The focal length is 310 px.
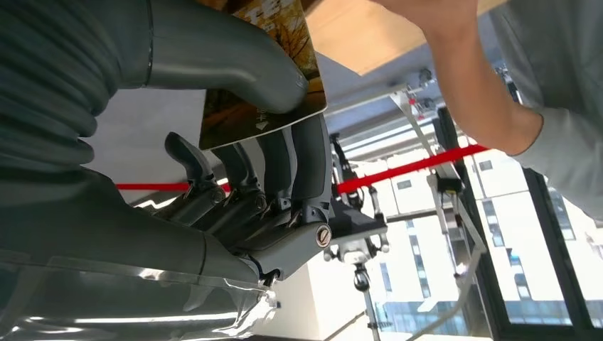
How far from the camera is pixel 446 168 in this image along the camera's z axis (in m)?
2.496
